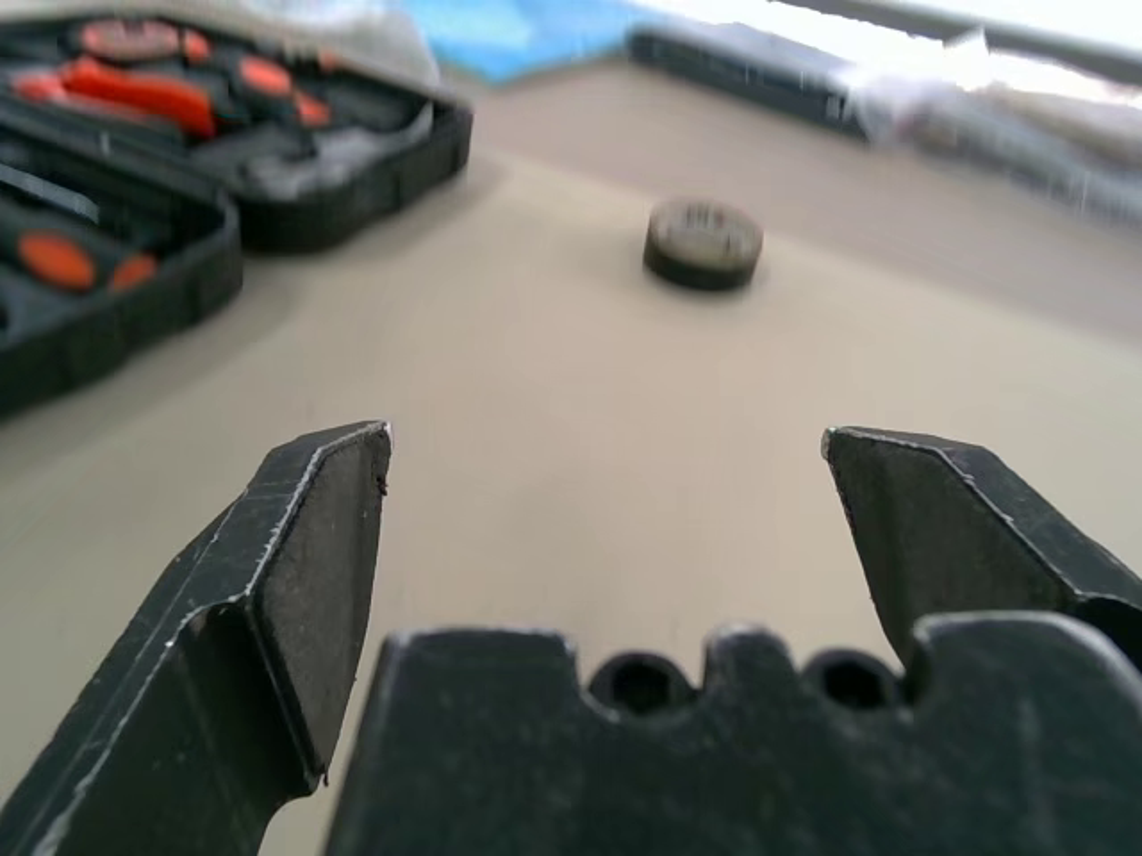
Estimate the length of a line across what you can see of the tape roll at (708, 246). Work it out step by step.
Real size ≈ 4.6 cm
Opposite edges: (648, 234), (759, 256)
Apparent size = √((759 − 648)² + (256 − 234)²) = 113 px
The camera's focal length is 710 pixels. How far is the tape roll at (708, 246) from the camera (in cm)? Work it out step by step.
Depth = focal length × real size ÷ apparent size = 710 × 4.6 ÷ 113 = 28.9 cm
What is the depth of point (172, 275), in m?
0.209
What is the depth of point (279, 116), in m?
0.310
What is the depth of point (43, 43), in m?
0.357
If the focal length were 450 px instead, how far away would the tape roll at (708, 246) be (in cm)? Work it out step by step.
Depth = focal length × real size ÷ apparent size = 450 × 4.6 ÷ 113 = 18.3 cm
